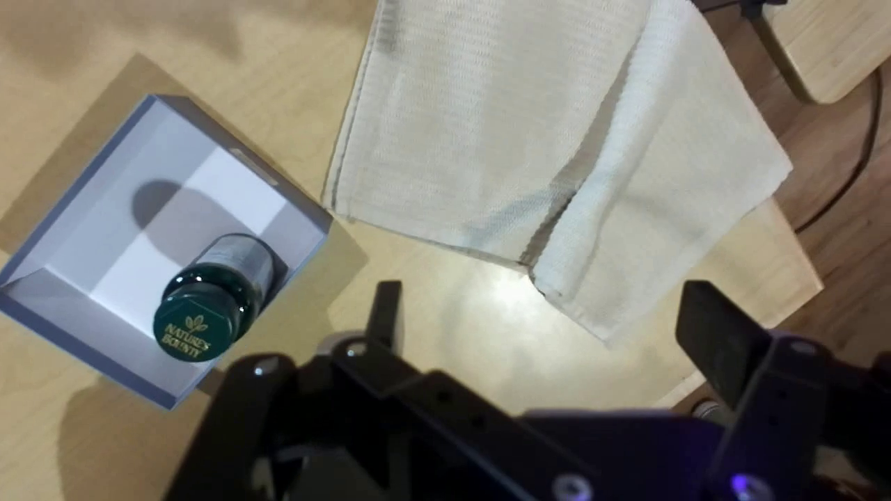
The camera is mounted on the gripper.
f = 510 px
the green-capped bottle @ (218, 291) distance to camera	27.0 cm
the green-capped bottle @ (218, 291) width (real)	4.6 cm
